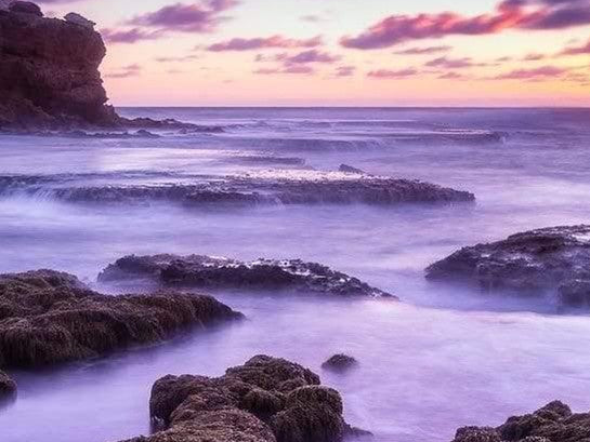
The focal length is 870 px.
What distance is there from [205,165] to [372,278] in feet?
64.4

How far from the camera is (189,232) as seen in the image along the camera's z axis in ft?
58.3

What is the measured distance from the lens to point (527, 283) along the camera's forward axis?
12.2m

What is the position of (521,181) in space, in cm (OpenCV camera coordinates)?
(752, -128, 3010)

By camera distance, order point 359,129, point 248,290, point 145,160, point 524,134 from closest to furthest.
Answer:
point 248,290 < point 145,160 < point 524,134 < point 359,129

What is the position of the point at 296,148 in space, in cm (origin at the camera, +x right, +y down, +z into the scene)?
(-5, -373, 4604)

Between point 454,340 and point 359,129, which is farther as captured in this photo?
point 359,129

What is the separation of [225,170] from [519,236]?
57.5ft

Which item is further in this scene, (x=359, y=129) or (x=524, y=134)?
(x=359, y=129)

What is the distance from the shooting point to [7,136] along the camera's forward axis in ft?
154

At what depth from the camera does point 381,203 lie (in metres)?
21.9

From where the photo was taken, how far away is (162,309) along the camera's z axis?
941 centimetres

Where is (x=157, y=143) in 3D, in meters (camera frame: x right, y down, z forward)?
(-7.27, -4.02, 45.32)

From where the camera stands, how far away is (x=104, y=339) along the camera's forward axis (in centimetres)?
853

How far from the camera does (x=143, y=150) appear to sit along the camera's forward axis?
130 ft

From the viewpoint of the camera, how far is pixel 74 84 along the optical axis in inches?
2120

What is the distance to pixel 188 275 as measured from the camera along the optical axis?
39.8 ft

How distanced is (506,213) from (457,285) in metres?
9.41

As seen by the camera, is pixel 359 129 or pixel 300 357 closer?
pixel 300 357

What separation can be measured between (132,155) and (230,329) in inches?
1109

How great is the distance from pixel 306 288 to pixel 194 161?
77.4 feet

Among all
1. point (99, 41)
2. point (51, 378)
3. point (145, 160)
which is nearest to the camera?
point (51, 378)

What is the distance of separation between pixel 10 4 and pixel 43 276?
4372 cm
